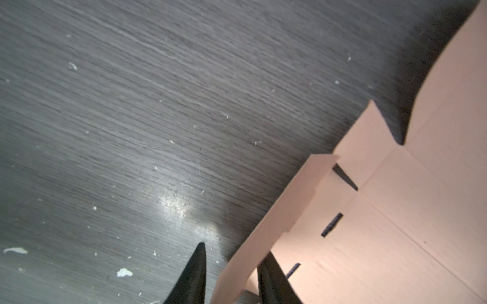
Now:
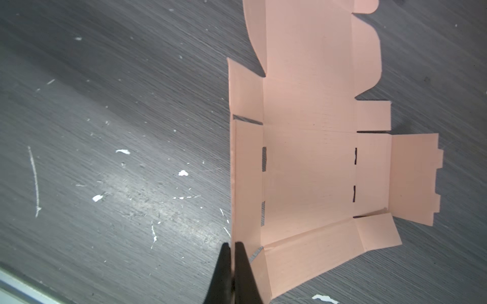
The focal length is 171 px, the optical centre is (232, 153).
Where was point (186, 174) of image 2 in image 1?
[130, 273]
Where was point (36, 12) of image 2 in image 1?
out of view
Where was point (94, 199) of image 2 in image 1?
out of view
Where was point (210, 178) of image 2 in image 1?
[170, 276]
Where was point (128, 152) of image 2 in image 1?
[24, 250]
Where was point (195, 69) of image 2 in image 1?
[108, 90]
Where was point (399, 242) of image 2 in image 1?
out of view
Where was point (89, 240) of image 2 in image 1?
out of view
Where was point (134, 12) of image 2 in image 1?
out of view
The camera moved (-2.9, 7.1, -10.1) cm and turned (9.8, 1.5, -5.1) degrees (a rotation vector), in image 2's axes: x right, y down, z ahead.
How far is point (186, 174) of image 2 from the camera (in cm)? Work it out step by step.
Match in image 1: (130, 273)
Lens distortion: small, but non-square pixels can throw off triangulation
Estimated depth ≈ 20.8 cm
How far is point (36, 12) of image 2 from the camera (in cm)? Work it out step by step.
Match in image 1: out of view, so can't triangulate
Estimated depth ≈ 19.9 cm
